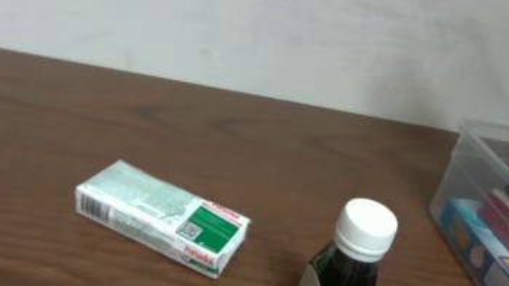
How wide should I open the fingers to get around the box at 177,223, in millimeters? The box at 177,223: about 47 millimeters.
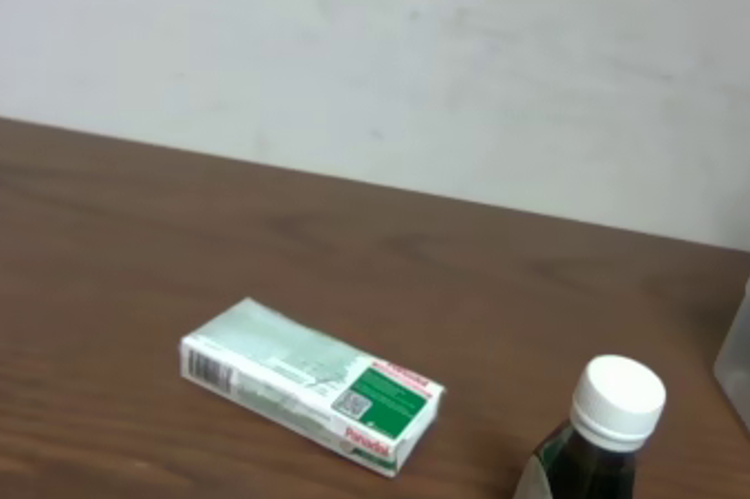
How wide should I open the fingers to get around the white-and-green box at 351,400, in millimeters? The white-and-green box at 351,400: about 47 millimeters.
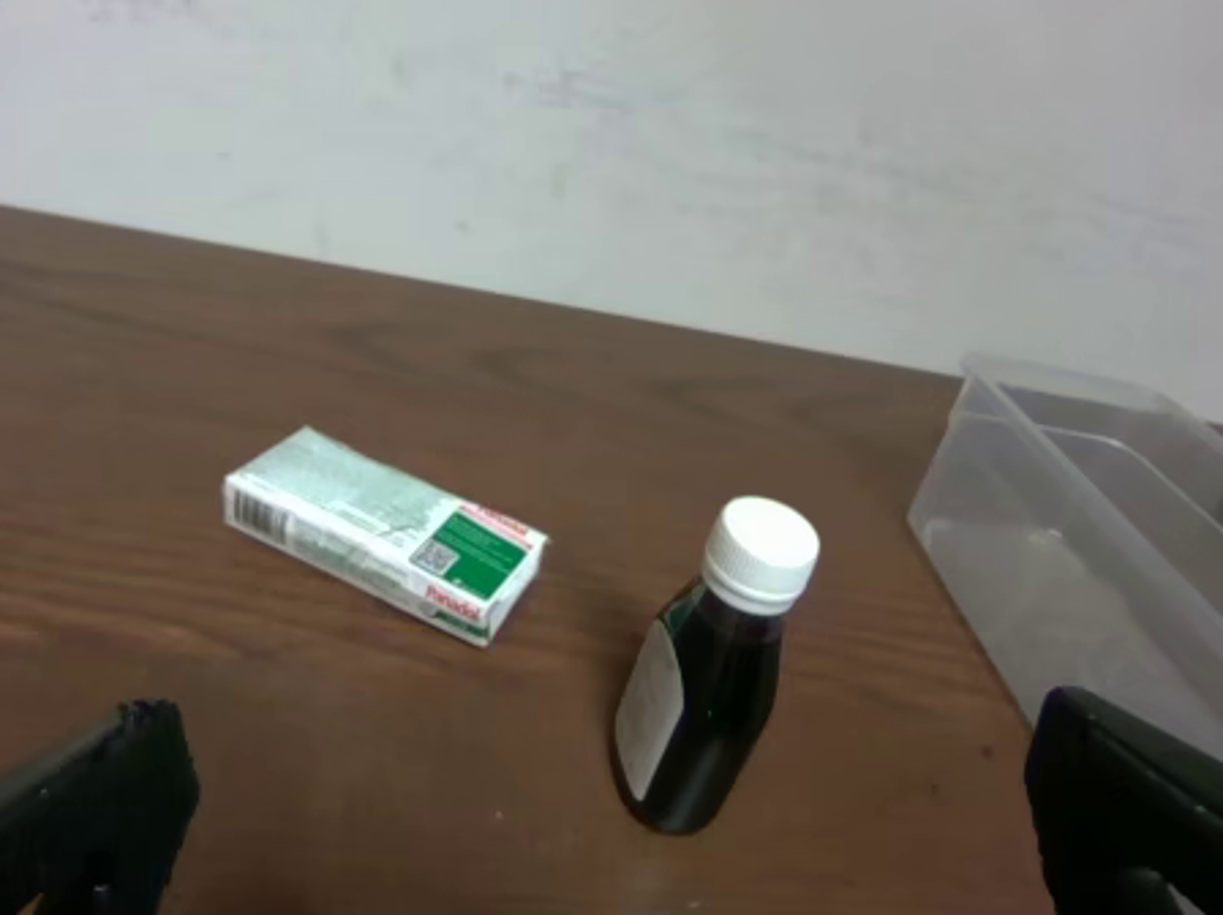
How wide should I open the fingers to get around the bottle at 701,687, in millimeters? The bottle at 701,687: about 42 millimeters.
